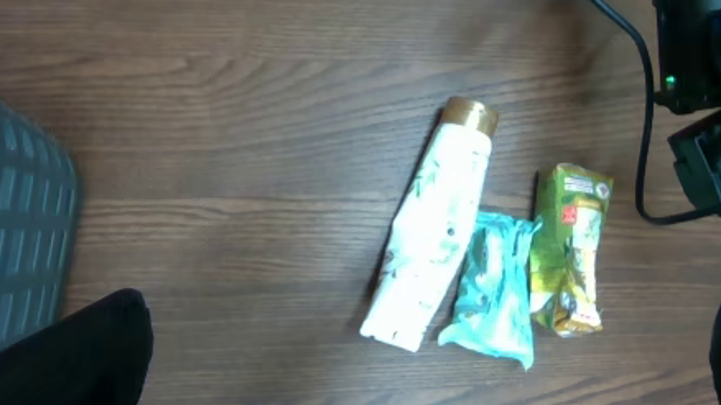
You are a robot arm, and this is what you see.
Is the gap between the fingertips and the pale green packet seen at (491, 328) smaller than 8 in?
(a) Yes
(b) No
b
